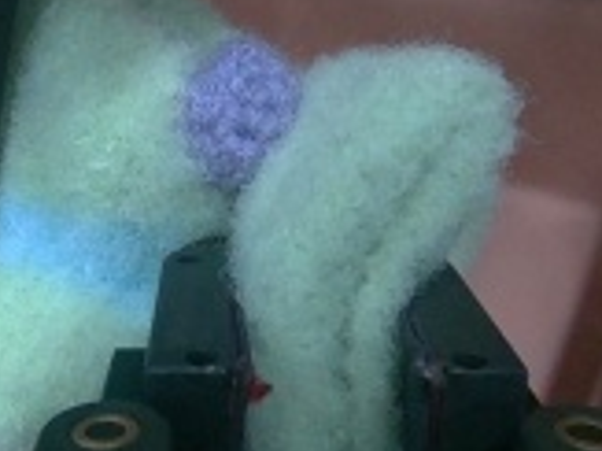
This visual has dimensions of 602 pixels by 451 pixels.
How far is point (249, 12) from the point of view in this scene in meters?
0.17

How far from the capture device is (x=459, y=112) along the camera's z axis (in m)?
0.09

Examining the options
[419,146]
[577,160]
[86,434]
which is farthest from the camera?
[577,160]

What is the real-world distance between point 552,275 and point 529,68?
0.06 m

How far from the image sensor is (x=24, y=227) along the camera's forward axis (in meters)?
0.09

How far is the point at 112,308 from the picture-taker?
9.7 centimetres

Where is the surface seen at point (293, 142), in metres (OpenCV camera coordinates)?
(-0.001, -0.010, 0.095)

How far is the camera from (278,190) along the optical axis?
3.65 inches

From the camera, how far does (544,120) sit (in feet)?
0.56

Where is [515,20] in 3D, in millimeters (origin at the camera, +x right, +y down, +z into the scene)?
(36, -35, 144)

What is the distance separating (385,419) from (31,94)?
58 millimetres

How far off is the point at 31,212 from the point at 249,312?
1.18 inches

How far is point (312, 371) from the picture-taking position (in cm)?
8.6

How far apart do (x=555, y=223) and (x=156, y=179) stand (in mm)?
128

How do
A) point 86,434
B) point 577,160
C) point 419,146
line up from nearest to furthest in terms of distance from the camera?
point 86,434 < point 419,146 < point 577,160

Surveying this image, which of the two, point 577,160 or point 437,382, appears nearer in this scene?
point 437,382

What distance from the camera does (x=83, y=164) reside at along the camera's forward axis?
0.310 ft

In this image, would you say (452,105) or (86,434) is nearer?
(86,434)

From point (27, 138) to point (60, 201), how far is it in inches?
0.41

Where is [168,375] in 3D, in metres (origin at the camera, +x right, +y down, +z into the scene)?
(-0.012, 0.014, 0.073)

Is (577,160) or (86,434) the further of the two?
(577,160)

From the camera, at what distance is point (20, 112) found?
0.331 feet

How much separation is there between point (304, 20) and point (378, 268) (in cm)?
9.2
